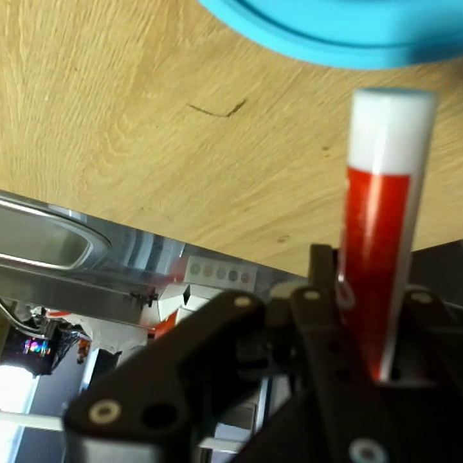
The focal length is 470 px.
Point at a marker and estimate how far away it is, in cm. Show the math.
Pixel: (378, 238)
Edges: (343, 229), (413, 237)
Apparent span = √((413 − 343)² + (237 − 229)²) = 70 px
Actual span ≈ 1.7 cm
Distance from the camera = focal length × actual span ÷ apparent span = 470 × 1.7 ÷ 70 = 11.4 cm
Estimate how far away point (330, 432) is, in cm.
7.2
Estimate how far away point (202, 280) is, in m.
0.889
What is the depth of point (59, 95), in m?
0.304
